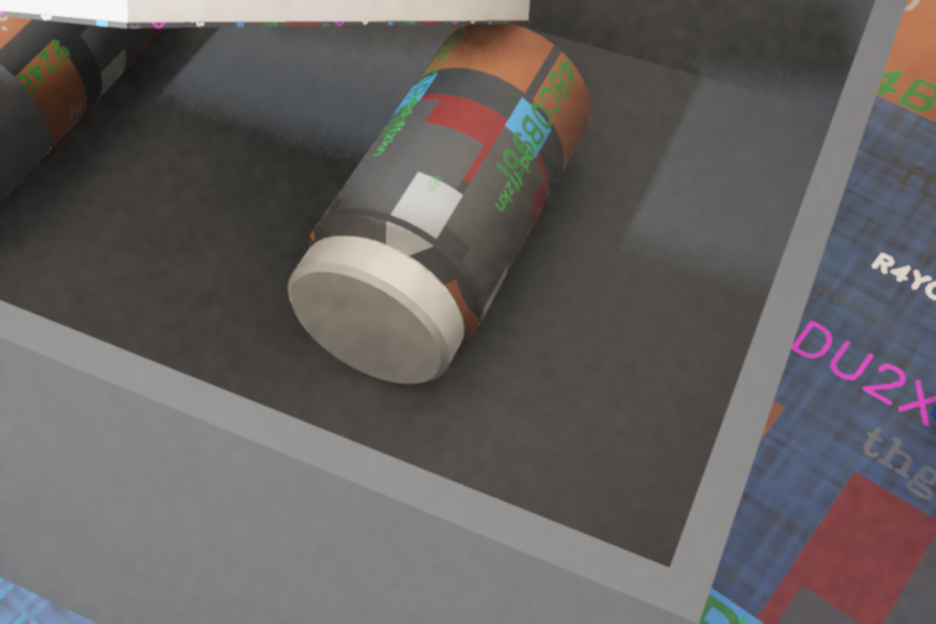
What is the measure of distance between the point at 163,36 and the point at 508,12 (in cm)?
17.9

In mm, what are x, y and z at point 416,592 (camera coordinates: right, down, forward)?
(-9, 47, 182)

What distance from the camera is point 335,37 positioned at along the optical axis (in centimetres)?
47.1

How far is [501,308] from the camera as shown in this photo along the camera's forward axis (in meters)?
0.38

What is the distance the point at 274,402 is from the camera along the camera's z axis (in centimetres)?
36.2

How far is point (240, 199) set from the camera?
416 millimetres

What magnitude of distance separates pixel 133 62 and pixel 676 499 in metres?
0.29

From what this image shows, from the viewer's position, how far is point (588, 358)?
370 millimetres

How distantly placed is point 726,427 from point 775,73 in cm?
30.7

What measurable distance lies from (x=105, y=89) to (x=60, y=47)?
34mm

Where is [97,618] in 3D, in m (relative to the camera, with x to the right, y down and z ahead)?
(-0.107, 0.088, 0.316)

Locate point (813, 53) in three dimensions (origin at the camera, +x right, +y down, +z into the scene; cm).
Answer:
(13.3, -10.0, 42.1)

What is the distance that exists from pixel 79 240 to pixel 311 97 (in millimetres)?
109

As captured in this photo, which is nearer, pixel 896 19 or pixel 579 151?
pixel 896 19

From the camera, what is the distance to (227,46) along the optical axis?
46.8cm

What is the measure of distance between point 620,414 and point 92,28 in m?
0.24

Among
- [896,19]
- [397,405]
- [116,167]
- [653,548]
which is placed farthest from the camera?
[116,167]

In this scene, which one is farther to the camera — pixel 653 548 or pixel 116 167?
pixel 116 167

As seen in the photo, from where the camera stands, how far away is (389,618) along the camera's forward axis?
199mm

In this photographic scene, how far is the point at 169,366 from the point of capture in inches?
14.61

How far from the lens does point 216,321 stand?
38.2 cm

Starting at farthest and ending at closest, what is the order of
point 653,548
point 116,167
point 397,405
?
point 116,167
point 397,405
point 653,548
